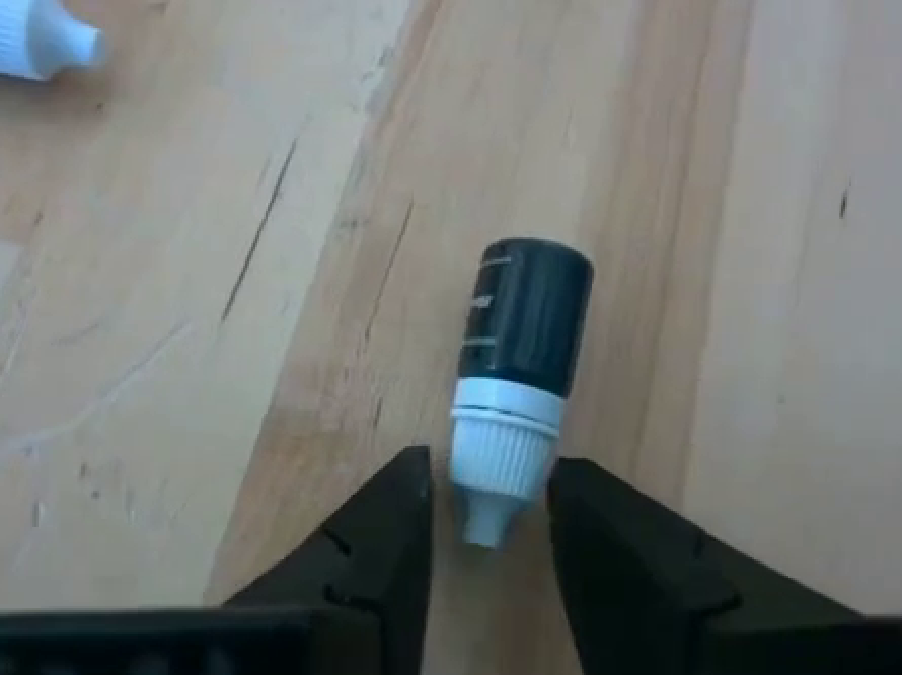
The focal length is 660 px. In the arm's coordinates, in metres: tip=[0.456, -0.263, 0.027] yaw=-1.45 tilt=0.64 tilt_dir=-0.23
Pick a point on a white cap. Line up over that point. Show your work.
White cap: pixel (503, 430)
Where the gripper would land: (495, 477)
Error right in the image ≈ -0.003 m
Error up in the image ≈ 0.006 m
Image right, in the arm's axes = (cos(yaw), sin(yaw)) = (cos(-1.45), sin(-1.45)) = (0.121, -0.993)
Image up, in the arm's axes = (-sin(yaw), cos(yaw)) = (0.993, 0.121)
Move = error right × image right + error up × image up = -0.003 × (0.121, -0.993) + 0.006 × (0.993, 0.121) = (0.006, 0.004) m
New position = tip + move = (0.456, -0.263) + (0.006, 0.004) = (0.462, -0.259) m
Length of the move = √(0.006² + 0.004²) = 0.007 m
Lined up to begin with (within 0.02 m)? 0.007 < 0.02, so yes
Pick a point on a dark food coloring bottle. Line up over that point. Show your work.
Dark food coloring bottle: pixel (521, 315)
Where the gripper would land: (495, 477)
Error right in the image ≈ -0.001 m
Error up in the image ≈ 0.023 m
Image right, in the arm's axes = (cos(yaw), sin(yaw)) = (cos(-1.45), sin(-1.45)) = (0.121, -0.993)
Image up, in the arm's axes = (-sin(yaw), cos(yaw)) = (0.993, 0.121)
Move = error right × image right + error up × image up = -0.001 × (0.121, -0.993) + 0.023 × (0.993, 0.121) = (0.023, 0.004) m
New position = tip + move = (0.456, -0.263) + (0.023, 0.004) = (0.479, -0.259) m
Length of the move = √(0.023² + 0.004²) = 0.023 m
Lined up to begin with (within 0.02 m)? 0.023 ≥ 0.02, so no
